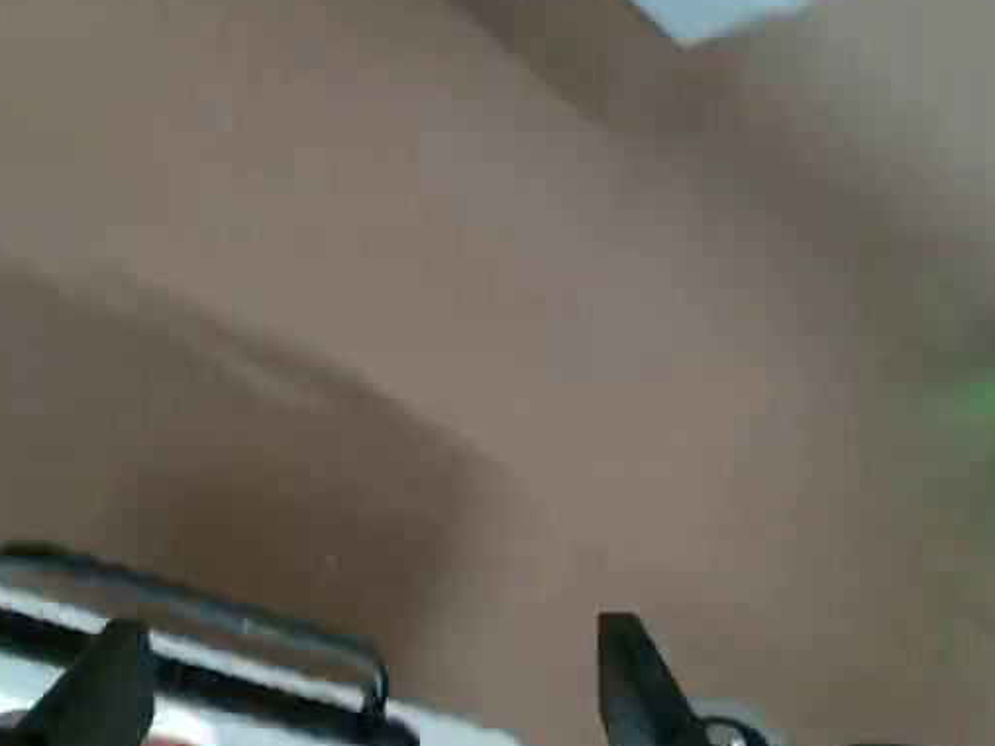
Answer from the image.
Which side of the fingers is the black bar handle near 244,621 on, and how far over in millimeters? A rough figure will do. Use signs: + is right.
-68
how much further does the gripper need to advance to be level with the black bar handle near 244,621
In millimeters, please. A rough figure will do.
160
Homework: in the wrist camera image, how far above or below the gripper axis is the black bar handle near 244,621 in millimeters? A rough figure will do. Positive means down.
78
